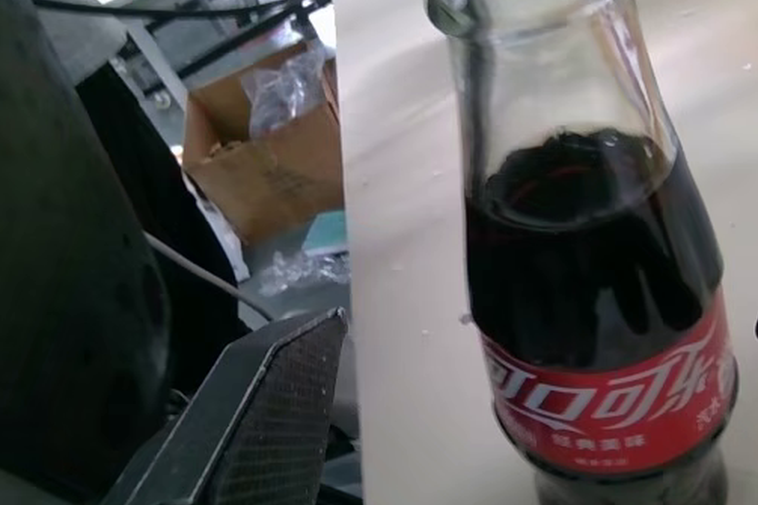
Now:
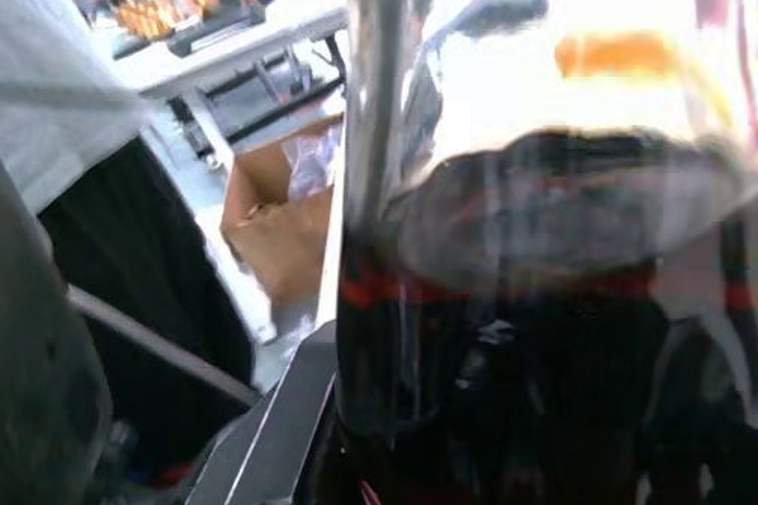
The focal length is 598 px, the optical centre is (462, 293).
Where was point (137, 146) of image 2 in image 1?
[108, 75]
